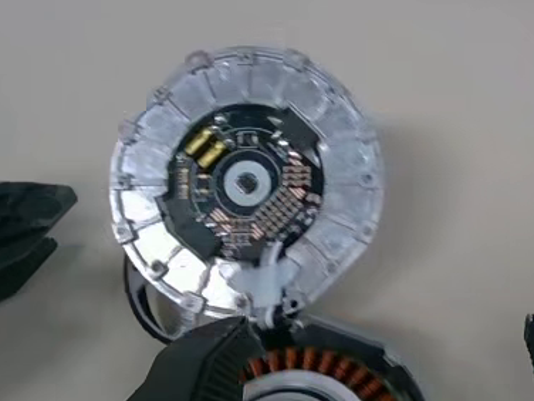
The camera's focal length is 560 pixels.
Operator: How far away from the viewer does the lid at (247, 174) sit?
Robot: 0.183 m.
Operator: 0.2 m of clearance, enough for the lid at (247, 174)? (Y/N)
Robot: Y.
